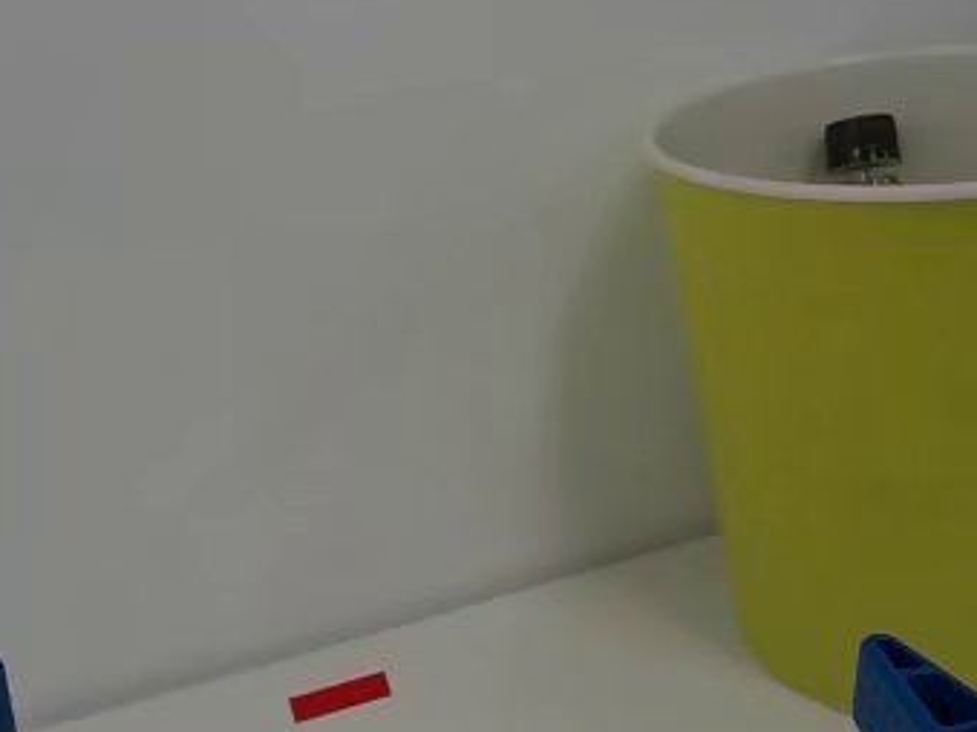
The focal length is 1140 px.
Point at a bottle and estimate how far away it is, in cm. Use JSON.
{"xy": [857, 151], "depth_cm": 49.3}
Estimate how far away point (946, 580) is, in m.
0.41
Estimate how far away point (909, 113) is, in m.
0.51
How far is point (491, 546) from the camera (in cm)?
56.9
